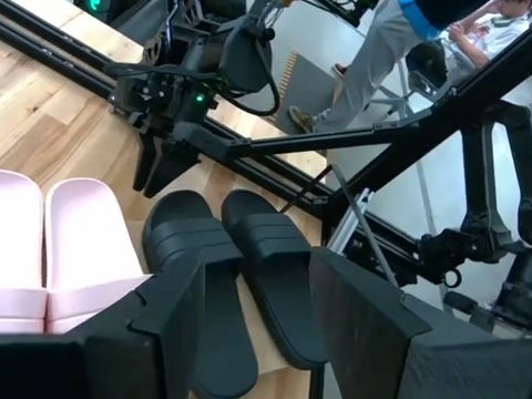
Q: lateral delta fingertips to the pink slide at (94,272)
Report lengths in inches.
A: left: 5.7
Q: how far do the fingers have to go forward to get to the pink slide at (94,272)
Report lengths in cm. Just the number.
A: 20.8
